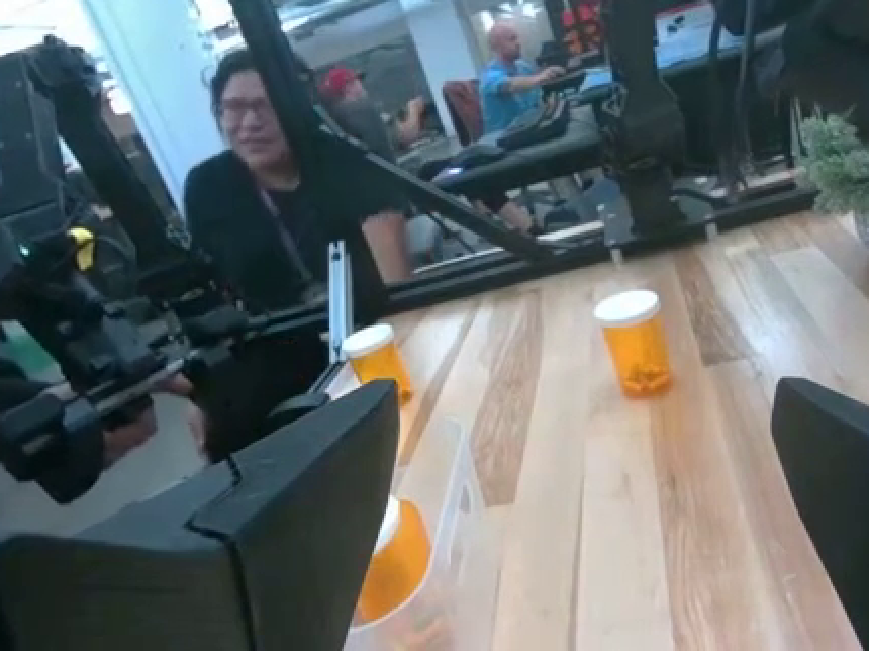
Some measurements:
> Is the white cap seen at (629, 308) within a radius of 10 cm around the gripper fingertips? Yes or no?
no
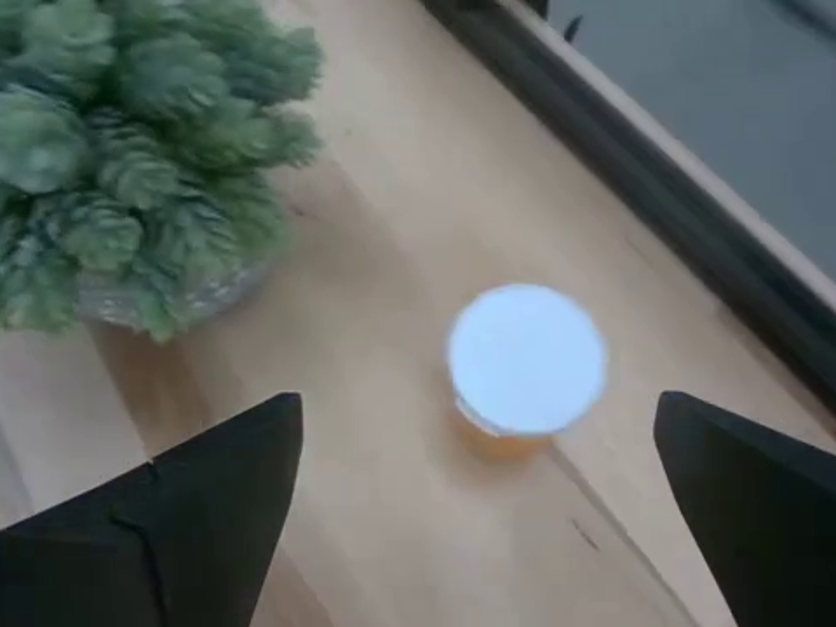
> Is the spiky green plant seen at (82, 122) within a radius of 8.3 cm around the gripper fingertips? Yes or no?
no
